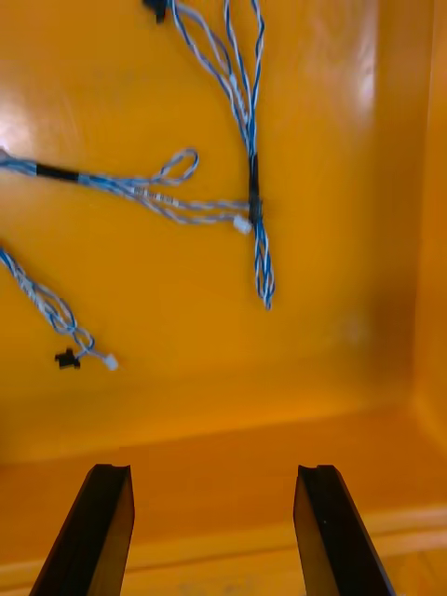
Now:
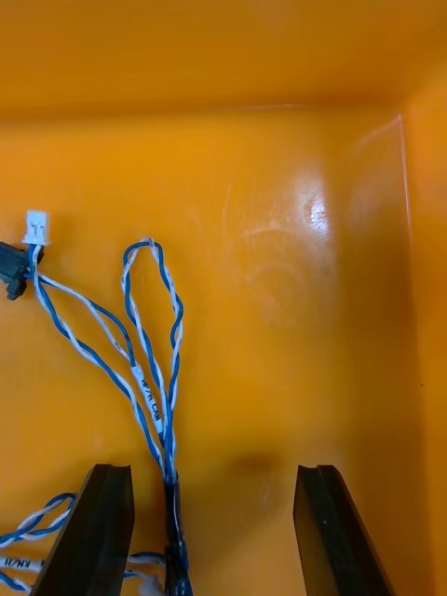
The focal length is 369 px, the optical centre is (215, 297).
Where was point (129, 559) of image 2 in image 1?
[226, 203]
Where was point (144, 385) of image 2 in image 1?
[237, 89]
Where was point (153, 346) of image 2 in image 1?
[244, 61]
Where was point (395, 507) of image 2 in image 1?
[398, 189]
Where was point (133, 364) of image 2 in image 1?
[230, 74]
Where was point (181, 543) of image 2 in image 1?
[258, 196]
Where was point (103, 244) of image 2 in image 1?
out of view
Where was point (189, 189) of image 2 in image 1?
out of view
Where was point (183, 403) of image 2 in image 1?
[263, 103]
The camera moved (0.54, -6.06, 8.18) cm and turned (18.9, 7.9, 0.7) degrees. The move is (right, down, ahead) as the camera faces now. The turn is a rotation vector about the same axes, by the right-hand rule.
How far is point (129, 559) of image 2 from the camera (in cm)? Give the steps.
Same point in image 1: (226, 203)
Lens distortion: small
Corrected for the turn = (226, 203) rotated by (-18.9, -7.9, -0.7) degrees = (175, 327)
Disparity in y = 327 - 559 = -232 px
Pixels from centre = 327 - 297 = 30 px
Depth = (focal length * move down - pixels from centre * move ahead) / disparity = (369 * (-6.06) - 30 * 8.18) / (-232) = (-2236.14 - 245.4) / (-232) = -2481.54 / (-232) = 10.7 cm
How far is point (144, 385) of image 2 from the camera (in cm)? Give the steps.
Same point in image 1: (237, 89)
Lens distortion: small
Corrected for the turn = (237, 89) rotated by (-18.9, -7.9, -0.7) degrees = (184, 229)
Disparity in y = 229 - 385 = -156 px
Pixels from centre = 229 - 297 = -68 px
Depth = (focal length * move down - pixels from centre * move ahead) / disparity = (369 * (-6.06) - (-68) * 8.18) / (-156) = (-2236.14 - (-556.24)) / (-156) = -1679.9 / (-156) = 10.8 cm
